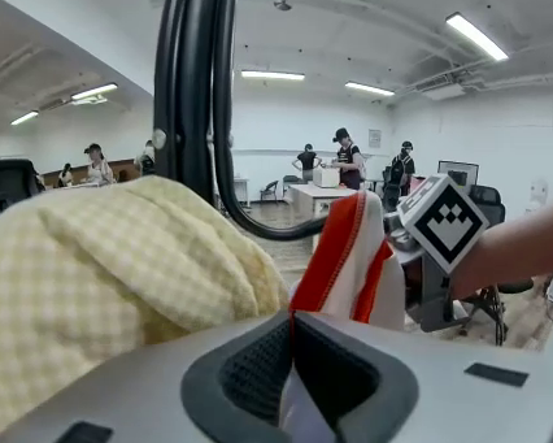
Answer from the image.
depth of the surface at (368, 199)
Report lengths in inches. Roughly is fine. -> It's roughly 5 inches from the lens.
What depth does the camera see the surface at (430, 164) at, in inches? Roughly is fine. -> Around 151 inches.
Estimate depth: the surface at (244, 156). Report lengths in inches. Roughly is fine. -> Roughly 194 inches.
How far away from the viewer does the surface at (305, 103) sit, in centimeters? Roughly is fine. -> It's 463 centimeters away.
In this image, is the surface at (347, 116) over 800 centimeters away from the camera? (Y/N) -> N.
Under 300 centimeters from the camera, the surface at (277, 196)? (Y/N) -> N.
